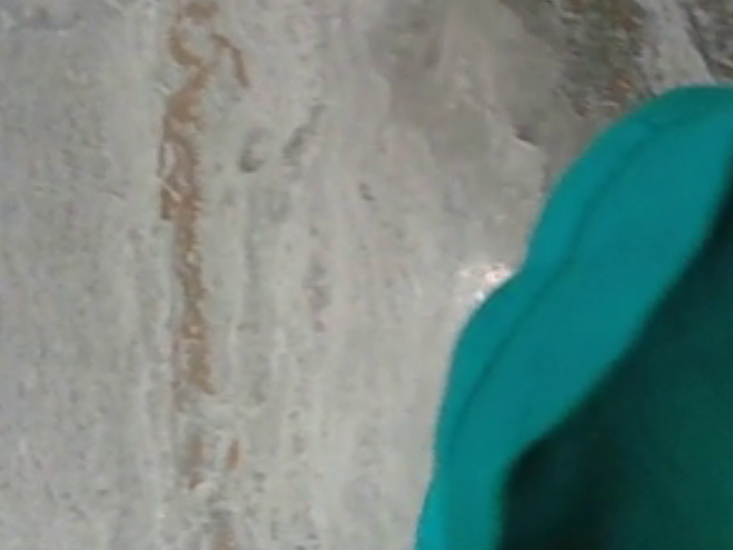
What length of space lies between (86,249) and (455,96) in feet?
0.28

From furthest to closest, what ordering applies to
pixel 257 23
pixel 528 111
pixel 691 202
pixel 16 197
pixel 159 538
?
pixel 16 197, pixel 159 538, pixel 257 23, pixel 528 111, pixel 691 202

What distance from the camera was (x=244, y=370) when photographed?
0.508 ft

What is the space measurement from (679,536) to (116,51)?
0.13 metres

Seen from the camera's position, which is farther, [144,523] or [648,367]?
[144,523]

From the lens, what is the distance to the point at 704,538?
9.0 centimetres

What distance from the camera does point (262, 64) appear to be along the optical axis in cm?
15.0

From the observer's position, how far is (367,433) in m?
0.14

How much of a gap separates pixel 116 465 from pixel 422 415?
2.73 inches

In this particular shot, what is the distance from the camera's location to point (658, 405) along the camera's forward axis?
0.09 metres

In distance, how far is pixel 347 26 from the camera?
0.14m

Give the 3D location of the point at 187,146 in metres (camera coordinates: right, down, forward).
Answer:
(-0.029, -0.021, 0.162)

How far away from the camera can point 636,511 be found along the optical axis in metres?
0.09

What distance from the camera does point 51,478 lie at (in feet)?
0.63

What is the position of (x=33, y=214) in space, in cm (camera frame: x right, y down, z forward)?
(-6.2, -1.2, 19.1)

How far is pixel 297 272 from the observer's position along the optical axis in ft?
0.48

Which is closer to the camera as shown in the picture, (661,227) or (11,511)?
(661,227)

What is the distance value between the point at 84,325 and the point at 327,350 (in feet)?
0.19

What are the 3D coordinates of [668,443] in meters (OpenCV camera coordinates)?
(0.029, 0.016, 0.092)

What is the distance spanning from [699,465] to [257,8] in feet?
0.32

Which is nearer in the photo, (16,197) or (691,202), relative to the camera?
(691,202)

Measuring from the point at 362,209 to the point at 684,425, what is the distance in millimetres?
60

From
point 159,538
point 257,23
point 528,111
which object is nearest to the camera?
point 528,111
